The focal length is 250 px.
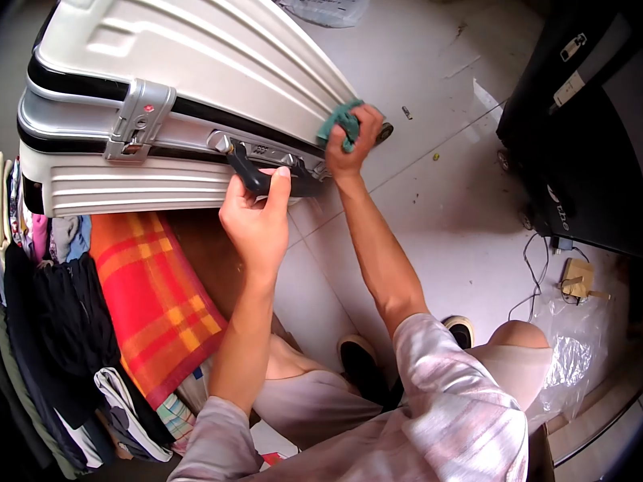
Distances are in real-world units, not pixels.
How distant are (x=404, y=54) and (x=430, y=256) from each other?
55.9 centimetres

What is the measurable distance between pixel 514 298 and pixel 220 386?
2.247ft

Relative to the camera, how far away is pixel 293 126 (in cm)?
31.6

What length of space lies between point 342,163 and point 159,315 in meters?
0.470

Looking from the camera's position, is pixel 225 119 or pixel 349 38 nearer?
pixel 225 119

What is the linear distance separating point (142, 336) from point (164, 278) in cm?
15.4

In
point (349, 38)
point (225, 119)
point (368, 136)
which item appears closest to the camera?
point (225, 119)

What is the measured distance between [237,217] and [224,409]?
0.855 feet

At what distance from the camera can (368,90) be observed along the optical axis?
22.57 inches

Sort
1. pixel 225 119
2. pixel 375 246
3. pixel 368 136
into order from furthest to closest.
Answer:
pixel 375 246
pixel 368 136
pixel 225 119

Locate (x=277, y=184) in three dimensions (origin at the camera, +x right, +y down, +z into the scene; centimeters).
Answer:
(-4.4, -5.6, 23.8)

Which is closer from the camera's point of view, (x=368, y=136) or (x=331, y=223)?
(x=368, y=136)

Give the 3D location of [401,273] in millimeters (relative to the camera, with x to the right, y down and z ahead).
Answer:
(121, 50, 358)

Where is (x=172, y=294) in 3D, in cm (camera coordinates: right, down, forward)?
(-33.3, 12.4, 47.2)

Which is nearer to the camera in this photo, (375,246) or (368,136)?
(368,136)

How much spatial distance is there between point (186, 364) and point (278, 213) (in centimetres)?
40.2

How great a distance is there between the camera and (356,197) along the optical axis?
1.263 ft

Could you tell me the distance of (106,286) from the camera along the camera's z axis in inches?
14.14

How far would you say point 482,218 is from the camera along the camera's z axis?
20.00 inches

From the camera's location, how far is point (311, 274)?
0.707 meters

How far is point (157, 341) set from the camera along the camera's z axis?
0.380m

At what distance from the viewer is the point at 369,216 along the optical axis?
1.261 feet

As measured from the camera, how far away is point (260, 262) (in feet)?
0.833
